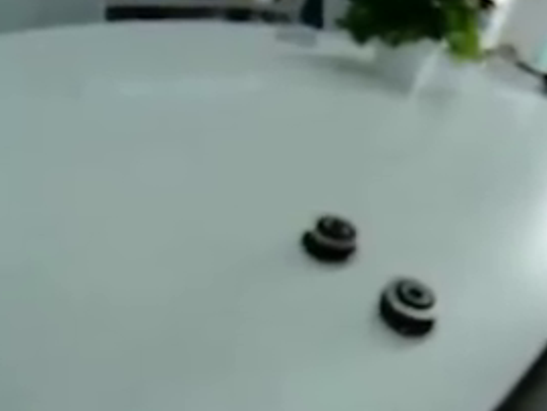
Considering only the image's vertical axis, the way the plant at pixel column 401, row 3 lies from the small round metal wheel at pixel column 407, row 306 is up.
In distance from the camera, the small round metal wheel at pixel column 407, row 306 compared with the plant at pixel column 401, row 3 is closer.
